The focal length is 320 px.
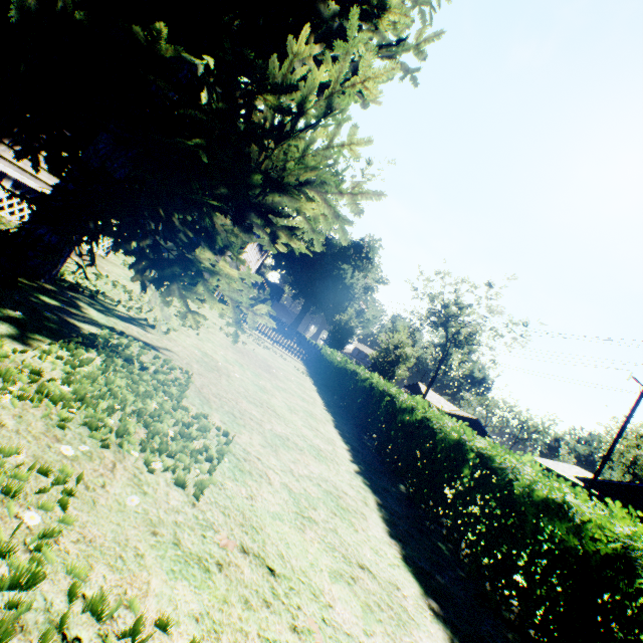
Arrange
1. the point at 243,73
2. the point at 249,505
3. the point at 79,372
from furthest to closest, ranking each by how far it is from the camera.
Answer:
the point at 243,73 → the point at 79,372 → the point at 249,505

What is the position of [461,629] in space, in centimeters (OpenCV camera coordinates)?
(137, 301, 314)

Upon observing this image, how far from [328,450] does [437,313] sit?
4546cm

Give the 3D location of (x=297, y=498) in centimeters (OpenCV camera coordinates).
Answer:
(-26, 197, 357)

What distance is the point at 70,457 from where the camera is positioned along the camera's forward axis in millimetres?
2148

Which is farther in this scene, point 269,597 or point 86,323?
point 86,323

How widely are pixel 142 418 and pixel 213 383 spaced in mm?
2460

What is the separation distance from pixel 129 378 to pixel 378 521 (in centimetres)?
367

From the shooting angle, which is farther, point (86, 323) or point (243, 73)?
point (243, 73)

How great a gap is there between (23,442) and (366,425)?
870 centimetres

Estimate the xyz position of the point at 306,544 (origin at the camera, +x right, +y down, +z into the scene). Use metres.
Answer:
(-0.13, 1.99, 2.88)

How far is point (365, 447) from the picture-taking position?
27.9 feet

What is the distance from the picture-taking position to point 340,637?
2.13 m

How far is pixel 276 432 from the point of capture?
5.22m

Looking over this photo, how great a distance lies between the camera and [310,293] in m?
60.9

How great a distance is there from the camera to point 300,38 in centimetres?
371

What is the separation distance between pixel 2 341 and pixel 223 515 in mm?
2431

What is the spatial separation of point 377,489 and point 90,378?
4.79 m

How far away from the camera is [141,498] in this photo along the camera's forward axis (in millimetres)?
2189

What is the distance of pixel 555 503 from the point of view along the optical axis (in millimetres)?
3746

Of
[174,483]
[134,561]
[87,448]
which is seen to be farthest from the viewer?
[174,483]

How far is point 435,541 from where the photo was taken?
506 centimetres
